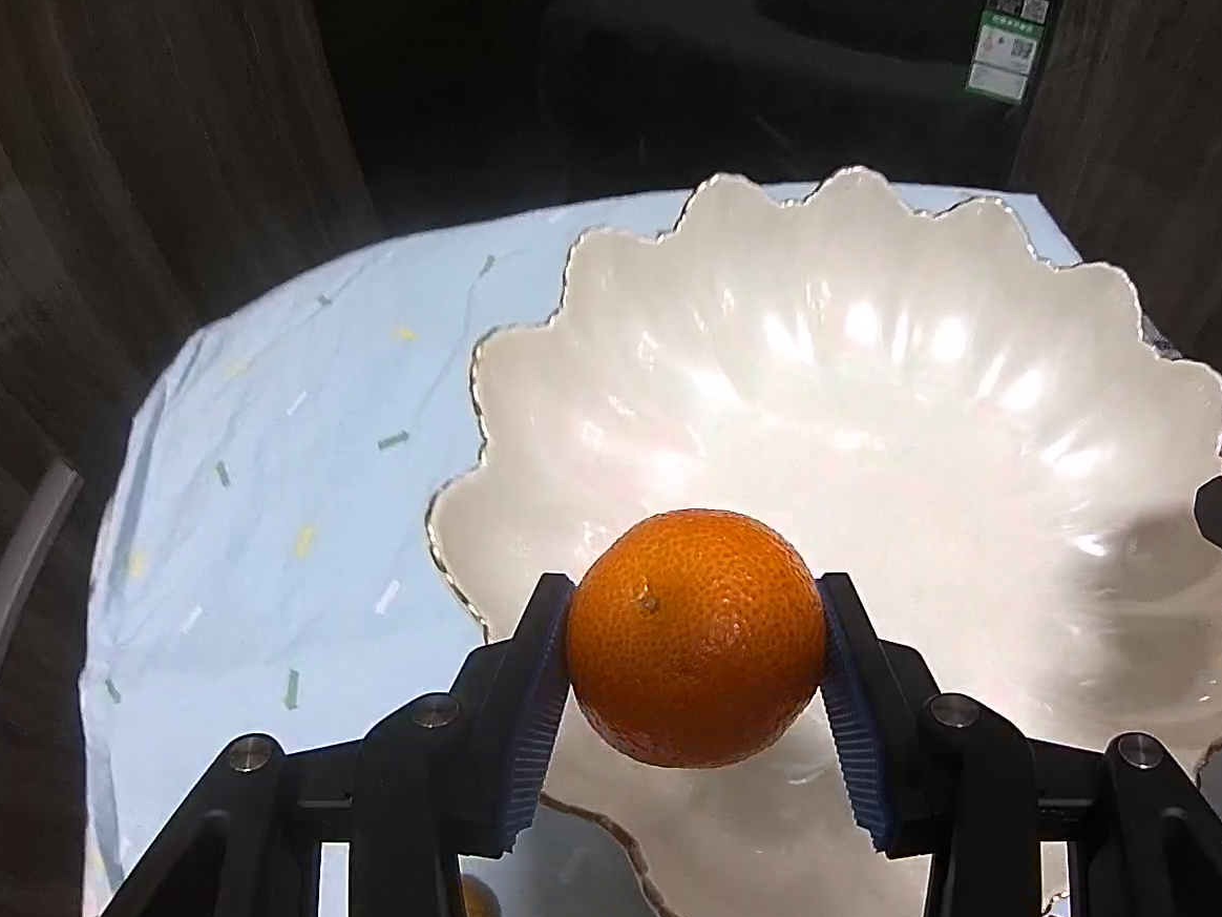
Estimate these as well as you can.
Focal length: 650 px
**camera-relative depth of the white scalloped bowl at pixel (953, 419) versus the orange at pixel (697, 623): closer or farther? Format: JSON**
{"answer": "farther"}

**Is a finger opening of 8 centimetres too small for the orange at pixel (697, 623)? Format: JSON**
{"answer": false}

**To place the orange at pixel (697, 623) at the white scalloped bowl at pixel (953, 419), which direction across the image would it travel, left or right? Format: JSON**
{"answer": "right"}

**For the white scalloped bowl at pixel (953, 419) to reach the orange at pixel (697, 623), which vertical direction in the image does it need to move? Format: JSON**
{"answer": "down"}

